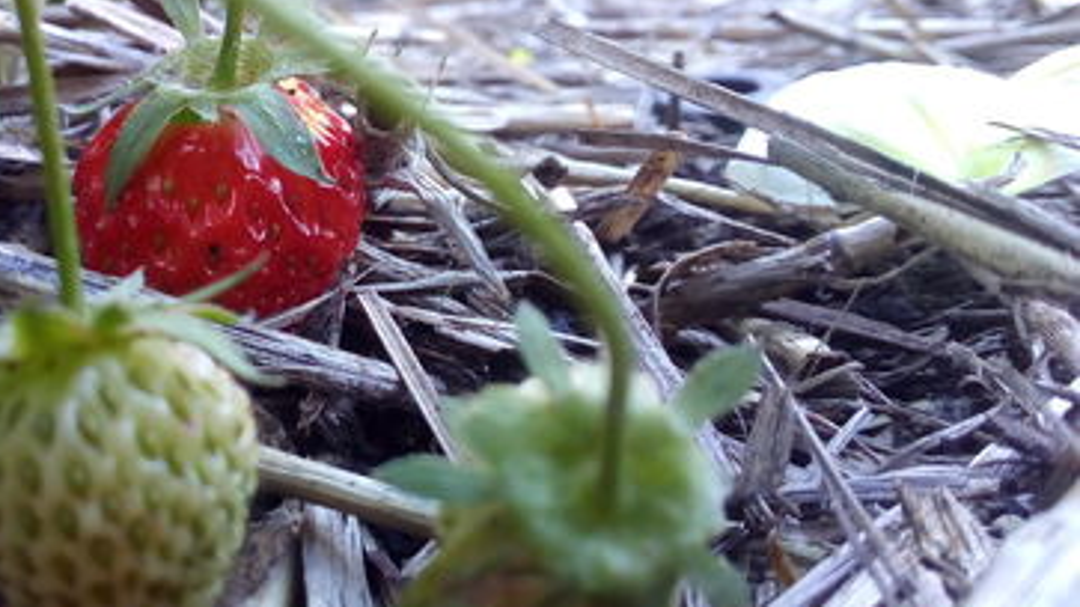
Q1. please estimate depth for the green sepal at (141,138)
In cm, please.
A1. ~20.2 centimeters

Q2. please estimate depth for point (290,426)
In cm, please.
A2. ~20.0 centimeters

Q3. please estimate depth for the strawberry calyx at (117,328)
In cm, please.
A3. ~15.9 centimeters

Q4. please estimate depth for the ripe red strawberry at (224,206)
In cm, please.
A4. ~20.3 centimeters

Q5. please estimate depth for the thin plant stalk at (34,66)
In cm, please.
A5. ~16.1 centimeters

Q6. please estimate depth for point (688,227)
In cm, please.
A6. ~24.6 centimeters

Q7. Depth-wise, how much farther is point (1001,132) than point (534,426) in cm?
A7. ~7.6 centimeters

